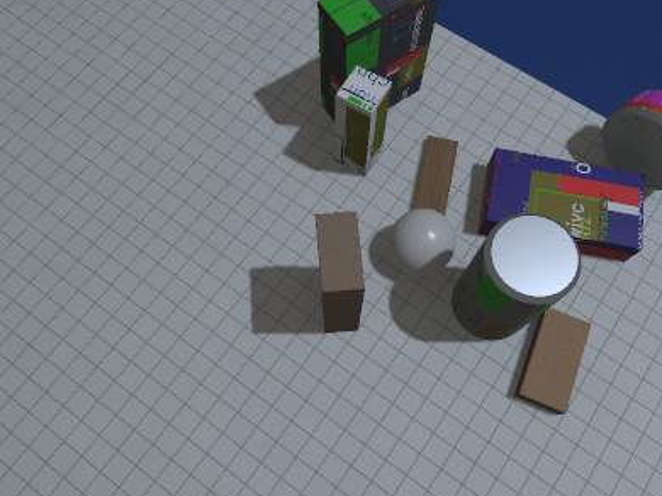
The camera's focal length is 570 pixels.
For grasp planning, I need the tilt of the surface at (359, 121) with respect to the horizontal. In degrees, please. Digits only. 90
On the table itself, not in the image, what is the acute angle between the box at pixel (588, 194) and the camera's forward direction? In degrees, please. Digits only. 77
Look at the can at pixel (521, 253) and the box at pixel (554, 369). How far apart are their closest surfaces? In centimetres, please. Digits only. 1.1
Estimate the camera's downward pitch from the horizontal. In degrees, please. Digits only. 69
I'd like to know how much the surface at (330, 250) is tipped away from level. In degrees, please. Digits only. 0
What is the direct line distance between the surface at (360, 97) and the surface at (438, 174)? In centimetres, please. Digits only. 12.4
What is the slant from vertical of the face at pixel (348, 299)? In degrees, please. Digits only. 0
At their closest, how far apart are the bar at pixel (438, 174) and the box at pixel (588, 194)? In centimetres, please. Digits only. 3.1
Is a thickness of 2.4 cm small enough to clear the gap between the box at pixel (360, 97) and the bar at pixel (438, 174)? Yep.
